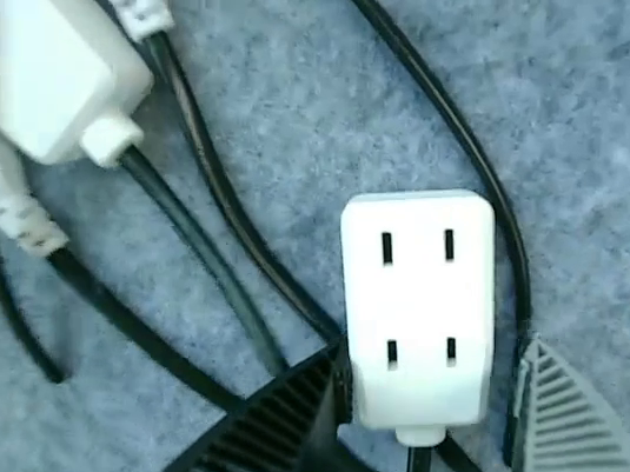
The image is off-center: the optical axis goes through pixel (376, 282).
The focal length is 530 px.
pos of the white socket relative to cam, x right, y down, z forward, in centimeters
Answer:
(0.8, 0.6, 11.0)
